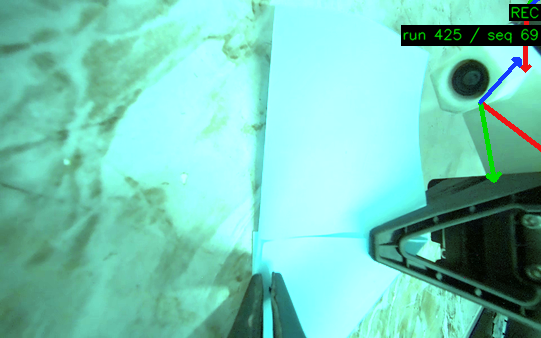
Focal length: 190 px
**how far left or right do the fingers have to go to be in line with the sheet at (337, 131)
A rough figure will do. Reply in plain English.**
Best guess: 39 mm to the right.

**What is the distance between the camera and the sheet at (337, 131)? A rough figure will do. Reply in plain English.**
Roughly 100 mm from the viewpoint.

